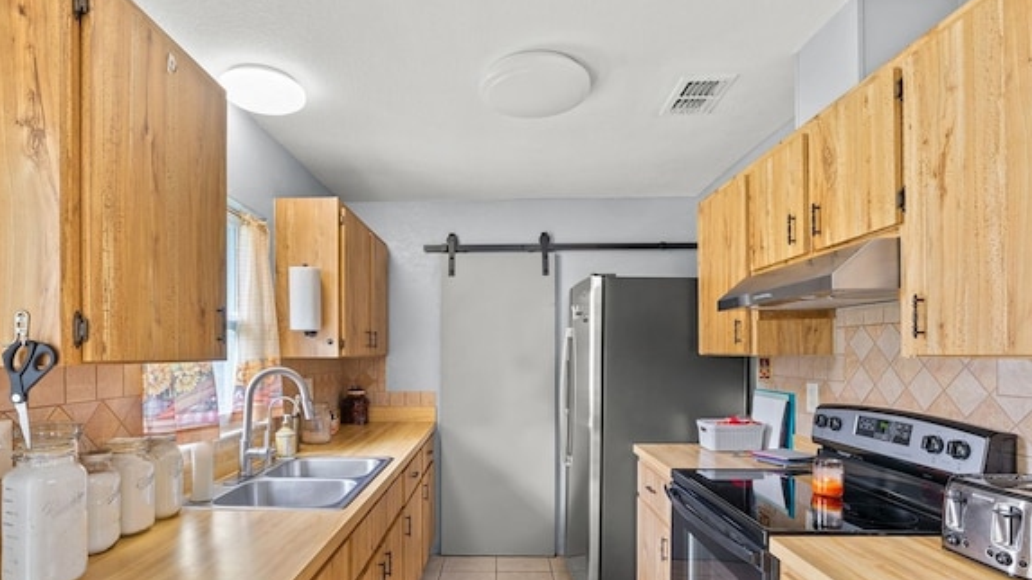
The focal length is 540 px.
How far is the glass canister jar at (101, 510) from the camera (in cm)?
124.1
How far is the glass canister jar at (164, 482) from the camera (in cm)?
150.4
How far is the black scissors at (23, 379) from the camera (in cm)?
95.8
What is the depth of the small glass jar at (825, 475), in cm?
163.9
